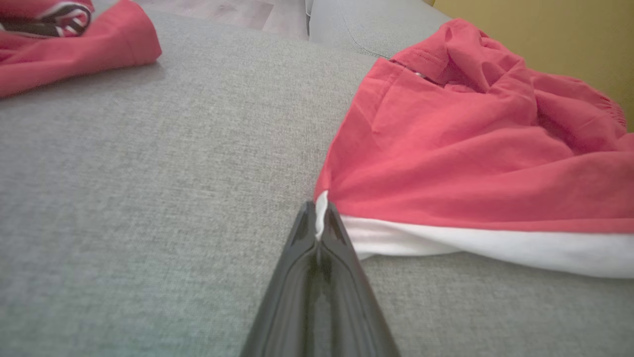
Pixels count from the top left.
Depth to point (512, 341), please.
~8.6 centimeters
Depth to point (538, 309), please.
~9.6 centimeters
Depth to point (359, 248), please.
~9.5 centimeters
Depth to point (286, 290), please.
~6.5 centimeters
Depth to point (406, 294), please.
~8.8 centimeters
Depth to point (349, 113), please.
~13.6 centimeters
